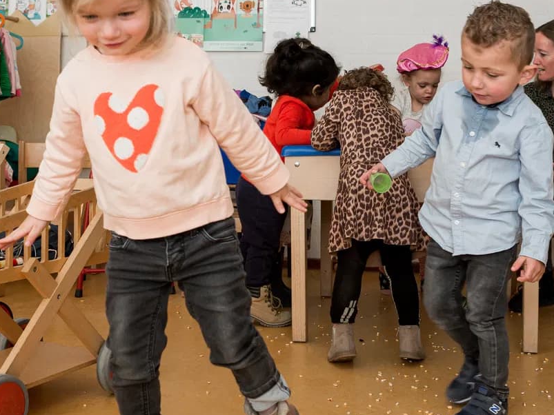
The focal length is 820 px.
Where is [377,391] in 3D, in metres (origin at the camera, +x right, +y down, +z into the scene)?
(0.30, 0.54, 2.40)

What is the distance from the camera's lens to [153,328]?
5.39ft

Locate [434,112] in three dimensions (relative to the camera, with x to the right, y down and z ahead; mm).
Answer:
(438, -265, 2280)

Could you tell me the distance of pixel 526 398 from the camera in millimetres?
2352

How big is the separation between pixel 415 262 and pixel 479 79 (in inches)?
103

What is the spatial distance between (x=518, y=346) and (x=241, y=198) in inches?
48.2

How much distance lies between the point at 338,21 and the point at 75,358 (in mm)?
2827

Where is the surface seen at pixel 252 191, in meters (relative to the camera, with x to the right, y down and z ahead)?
(-0.10, -0.06, 3.35)

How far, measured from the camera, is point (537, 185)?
206 cm

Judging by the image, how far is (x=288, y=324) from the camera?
3284 mm

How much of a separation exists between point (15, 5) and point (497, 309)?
3615 millimetres

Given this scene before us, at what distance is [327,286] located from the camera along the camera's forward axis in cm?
389

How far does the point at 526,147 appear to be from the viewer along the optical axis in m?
2.07

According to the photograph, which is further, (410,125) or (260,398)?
(410,125)

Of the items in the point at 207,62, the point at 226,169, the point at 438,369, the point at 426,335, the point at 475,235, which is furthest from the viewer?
the point at 226,169

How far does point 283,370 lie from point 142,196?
123 cm

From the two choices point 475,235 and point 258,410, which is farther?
point 475,235

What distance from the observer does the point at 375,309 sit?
3601mm

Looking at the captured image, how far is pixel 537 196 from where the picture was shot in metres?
2.05

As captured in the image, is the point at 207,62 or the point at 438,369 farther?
the point at 438,369

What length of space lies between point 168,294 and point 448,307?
2.99 feet

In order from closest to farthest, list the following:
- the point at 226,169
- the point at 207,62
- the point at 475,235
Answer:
the point at 207,62
the point at 475,235
the point at 226,169

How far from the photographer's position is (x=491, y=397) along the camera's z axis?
2.11m
